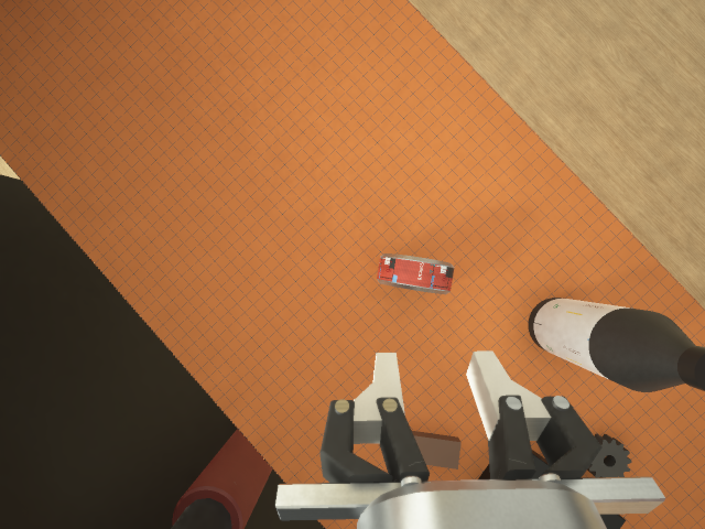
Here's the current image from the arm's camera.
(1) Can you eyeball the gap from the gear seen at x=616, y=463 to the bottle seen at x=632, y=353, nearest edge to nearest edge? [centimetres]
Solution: 11
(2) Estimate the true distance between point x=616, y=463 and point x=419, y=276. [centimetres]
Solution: 34
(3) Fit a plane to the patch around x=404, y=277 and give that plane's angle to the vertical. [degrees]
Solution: 69
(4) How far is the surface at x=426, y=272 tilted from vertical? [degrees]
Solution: 81
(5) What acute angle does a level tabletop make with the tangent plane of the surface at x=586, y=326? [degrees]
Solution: 90
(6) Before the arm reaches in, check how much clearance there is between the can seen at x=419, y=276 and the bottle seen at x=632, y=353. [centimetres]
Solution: 11
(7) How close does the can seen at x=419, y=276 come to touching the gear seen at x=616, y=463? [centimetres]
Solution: 26
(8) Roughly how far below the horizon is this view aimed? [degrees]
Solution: 87
